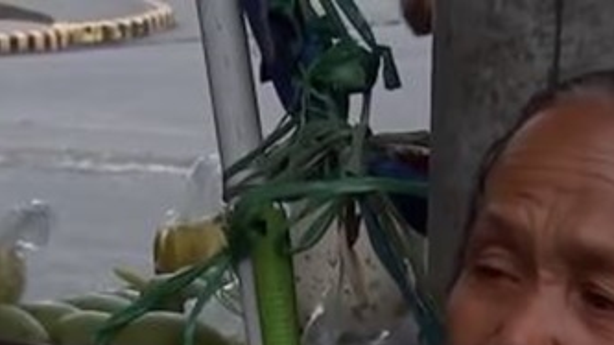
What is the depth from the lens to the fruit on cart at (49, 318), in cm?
381.8
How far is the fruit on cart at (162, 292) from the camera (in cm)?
345.5
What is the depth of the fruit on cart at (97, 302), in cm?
391.0
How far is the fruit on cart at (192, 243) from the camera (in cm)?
396.1
